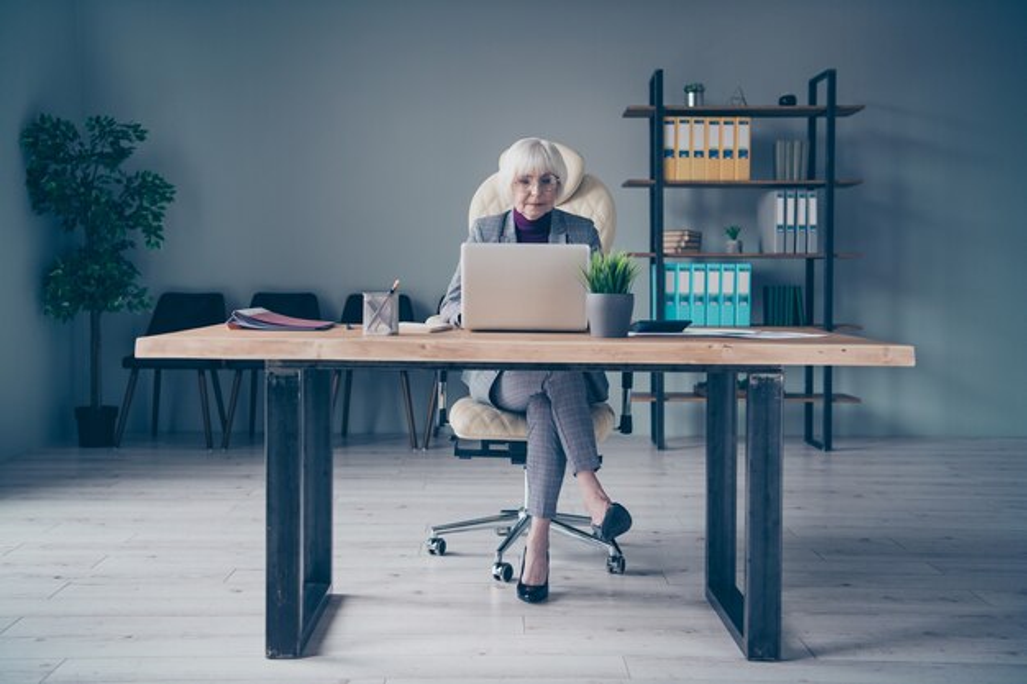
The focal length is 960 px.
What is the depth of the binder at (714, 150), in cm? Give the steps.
Opposite edges: (716, 119), (714, 181)
True size across the line of sight ≈ 30.9 cm
Size in the image = √((716 − 714)² + (181 − 119)²) = 62 px
Depth = focal length × true size ÷ size in the image = 960 × 30.9 ÷ 62 = 478.5 cm
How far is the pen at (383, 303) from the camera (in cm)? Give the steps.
Opposite edges: (400, 282), (364, 329)
True size across the line of sight ≈ 12.3 cm
Size in the image = √((400 − 364)² + (329 − 282)²) = 59 px
Depth = focal length × true size ÷ size in the image = 960 × 12.3 ÷ 59 = 200.1 cm
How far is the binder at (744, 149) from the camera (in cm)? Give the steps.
Opposite edges: (744, 118), (744, 181)
True size across the line of sight ≈ 31.7 cm
Size in the image = 181 − 118 = 63 px
Depth = focal length × true size ÷ size in the image = 960 × 31.7 ÷ 63 = 483.0 cm
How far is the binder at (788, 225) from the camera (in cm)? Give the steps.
Opposite edges: (790, 192), (790, 252)
True size across the line of sight ≈ 30.9 cm
Size in the image = 252 − 192 = 60 px
Depth = focal length × true size ÷ size in the image = 960 × 30.9 ÷ 60 = 494.4 cm
